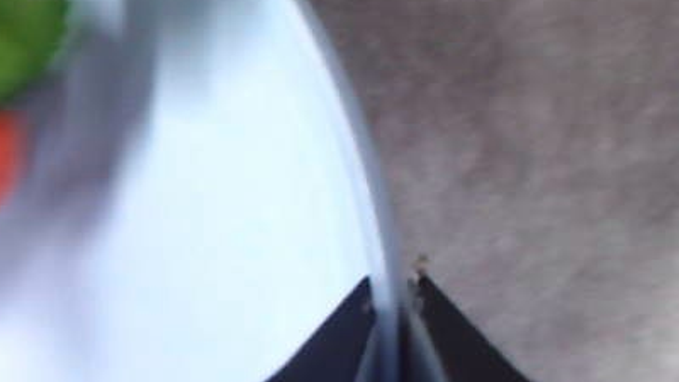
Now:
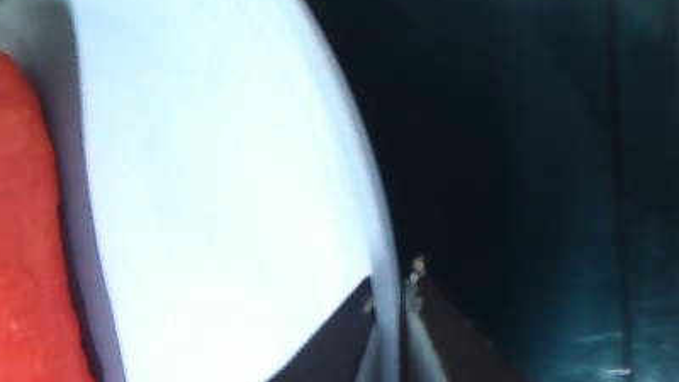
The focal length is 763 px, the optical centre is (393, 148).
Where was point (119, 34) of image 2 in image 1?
out of view
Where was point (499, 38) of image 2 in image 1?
out of view
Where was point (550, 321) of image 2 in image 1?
out of view
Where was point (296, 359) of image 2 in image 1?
on the gripper
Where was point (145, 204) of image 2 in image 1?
out of view
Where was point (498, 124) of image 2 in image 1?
out of view
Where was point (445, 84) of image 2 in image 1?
out of view
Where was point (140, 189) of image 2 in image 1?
out of view
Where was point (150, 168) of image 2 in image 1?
out of view
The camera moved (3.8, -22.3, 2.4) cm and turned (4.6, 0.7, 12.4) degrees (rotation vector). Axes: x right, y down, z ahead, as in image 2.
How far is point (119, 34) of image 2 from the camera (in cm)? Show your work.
In image 1: out of view, so can't triangulate
Depth by eye ≈ 16.8 cm
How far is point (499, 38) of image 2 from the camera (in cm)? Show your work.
In image 1: out of view, so can't triangulate
Depth by eye ≈ 16.8 cm
